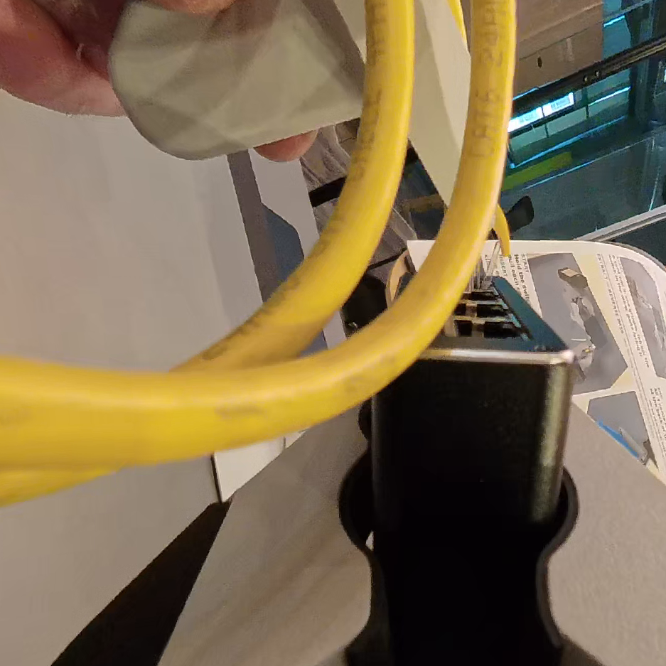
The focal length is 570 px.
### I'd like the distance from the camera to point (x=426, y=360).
3.1 inches

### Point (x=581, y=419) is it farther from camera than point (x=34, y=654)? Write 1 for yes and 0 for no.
0

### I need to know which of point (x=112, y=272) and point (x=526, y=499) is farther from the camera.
point (x=112, y=272)

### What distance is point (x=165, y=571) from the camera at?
3.2 inches

